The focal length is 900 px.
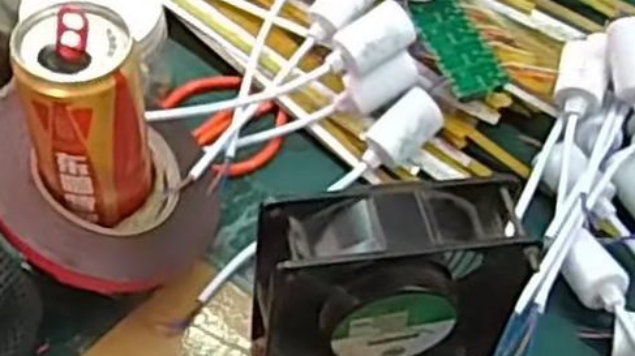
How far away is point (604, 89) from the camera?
0.54m

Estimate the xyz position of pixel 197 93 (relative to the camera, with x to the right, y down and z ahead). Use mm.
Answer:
(-78, -55, 586)

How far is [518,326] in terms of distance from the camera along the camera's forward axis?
0.47m

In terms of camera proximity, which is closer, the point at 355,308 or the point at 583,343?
the point at 355,308

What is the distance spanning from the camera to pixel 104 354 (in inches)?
18.44

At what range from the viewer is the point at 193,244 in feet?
1.60

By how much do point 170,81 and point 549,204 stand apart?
10.09 inches

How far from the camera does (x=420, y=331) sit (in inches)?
16.90

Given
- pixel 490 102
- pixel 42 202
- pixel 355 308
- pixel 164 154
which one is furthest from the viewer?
pixel 490 102

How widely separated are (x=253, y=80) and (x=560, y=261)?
8.68 inches

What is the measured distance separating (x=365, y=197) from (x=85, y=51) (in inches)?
5.64

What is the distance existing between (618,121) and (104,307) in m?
0.32

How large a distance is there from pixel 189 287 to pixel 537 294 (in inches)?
7.44

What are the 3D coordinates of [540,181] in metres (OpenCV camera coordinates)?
(0.131, 0.002, 0.529)

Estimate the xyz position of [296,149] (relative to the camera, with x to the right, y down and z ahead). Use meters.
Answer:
(-0.013, -0.018, 0.570)

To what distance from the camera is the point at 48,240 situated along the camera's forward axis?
1.441 feet

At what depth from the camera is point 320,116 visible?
57.0 cm

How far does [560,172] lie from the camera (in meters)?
0.53

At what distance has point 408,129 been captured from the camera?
537mm

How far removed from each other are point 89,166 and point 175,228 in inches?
2.69

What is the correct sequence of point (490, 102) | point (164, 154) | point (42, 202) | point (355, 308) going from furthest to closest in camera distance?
point (490, 102) > point (164, 154) > point (42, 202) > point (355, 308)

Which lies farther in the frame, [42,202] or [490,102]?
[490,102]

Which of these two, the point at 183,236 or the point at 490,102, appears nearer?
the point at 183,236
